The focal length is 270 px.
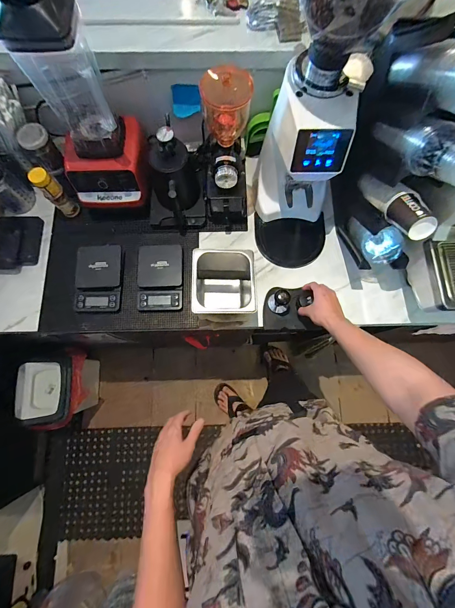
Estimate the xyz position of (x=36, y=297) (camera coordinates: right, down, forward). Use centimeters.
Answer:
(-54.0, -1.8, 76.4)

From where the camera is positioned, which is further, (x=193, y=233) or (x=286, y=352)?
(x=286, y=352)

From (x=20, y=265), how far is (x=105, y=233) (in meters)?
0.256

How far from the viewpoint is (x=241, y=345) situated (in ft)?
4.646

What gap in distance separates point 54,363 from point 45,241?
55.8 cm

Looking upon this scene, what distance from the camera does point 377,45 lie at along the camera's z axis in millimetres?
591

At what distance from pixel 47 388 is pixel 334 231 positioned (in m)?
1.212

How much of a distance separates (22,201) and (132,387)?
1008 mm

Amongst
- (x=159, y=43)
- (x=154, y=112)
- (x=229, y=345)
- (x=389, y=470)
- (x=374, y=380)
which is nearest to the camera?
(x=389, y=470)

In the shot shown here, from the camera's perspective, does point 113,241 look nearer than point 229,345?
Yes

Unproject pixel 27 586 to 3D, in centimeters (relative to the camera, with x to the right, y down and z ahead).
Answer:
(-89.9, 126.5, 121.6)

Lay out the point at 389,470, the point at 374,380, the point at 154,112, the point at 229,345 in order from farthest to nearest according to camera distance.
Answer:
1. the point at 229,345
2. the point at 154,112
3. the point at 374,380
4. the point at 389,470

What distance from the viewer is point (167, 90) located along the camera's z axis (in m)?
0.692

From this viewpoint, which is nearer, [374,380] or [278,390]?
[374,380]

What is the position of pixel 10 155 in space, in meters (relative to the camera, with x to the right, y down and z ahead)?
(-0.579, -0.395, 0.722)

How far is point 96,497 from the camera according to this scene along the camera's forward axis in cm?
131.0

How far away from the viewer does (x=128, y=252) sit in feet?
2.499

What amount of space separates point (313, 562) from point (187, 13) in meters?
0.964

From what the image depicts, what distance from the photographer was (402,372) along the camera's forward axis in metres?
0.412

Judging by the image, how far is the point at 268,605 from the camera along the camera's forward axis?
0.211 metres

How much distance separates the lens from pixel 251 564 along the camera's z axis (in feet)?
0.808

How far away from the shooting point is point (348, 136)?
53.5 centimetres

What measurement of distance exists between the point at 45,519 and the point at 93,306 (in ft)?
4.204
